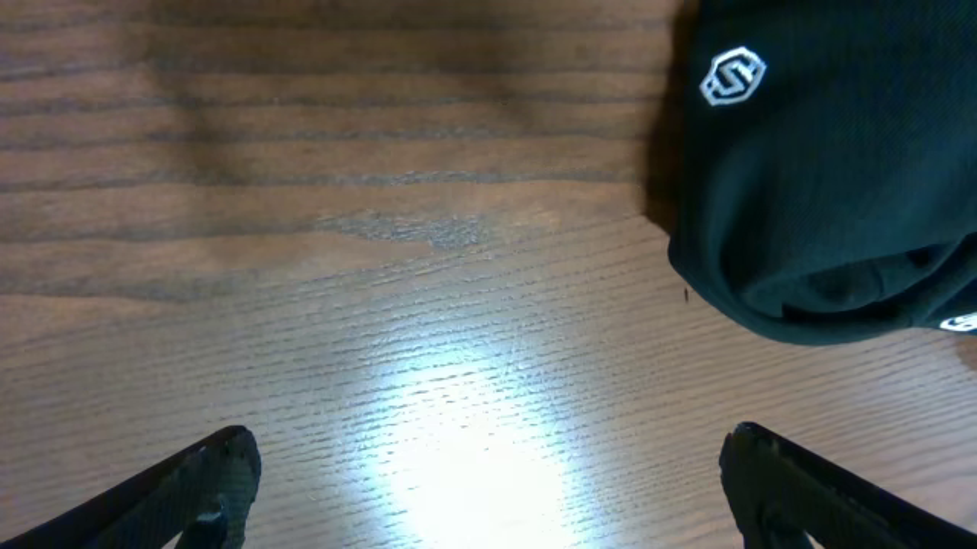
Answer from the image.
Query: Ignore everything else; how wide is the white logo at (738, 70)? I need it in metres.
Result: About 0.015 m, judging by the image.
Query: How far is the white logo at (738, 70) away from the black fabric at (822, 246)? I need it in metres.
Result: Straight line: 0.061 m.
